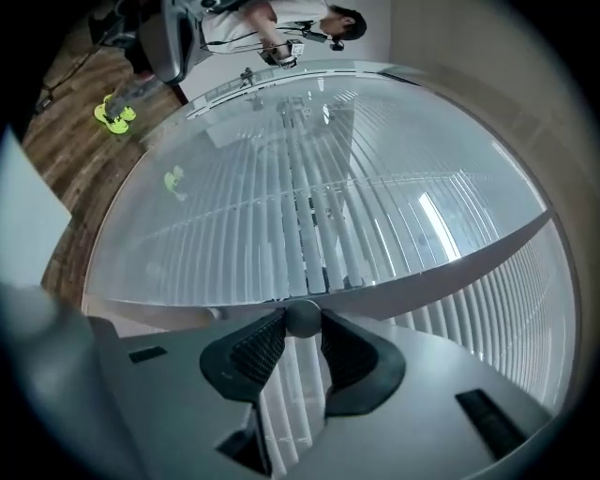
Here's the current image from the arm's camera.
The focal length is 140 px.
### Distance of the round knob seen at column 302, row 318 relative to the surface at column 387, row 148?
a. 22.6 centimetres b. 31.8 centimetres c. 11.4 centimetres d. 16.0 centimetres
b.

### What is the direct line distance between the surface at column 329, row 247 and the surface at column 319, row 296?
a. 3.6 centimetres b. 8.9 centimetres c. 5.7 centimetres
c.

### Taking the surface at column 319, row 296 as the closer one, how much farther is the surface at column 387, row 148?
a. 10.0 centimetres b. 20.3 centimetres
a.

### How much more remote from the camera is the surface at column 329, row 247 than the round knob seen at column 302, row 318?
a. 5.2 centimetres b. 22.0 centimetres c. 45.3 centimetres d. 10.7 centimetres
a.

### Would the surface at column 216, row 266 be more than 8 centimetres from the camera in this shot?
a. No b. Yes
b.

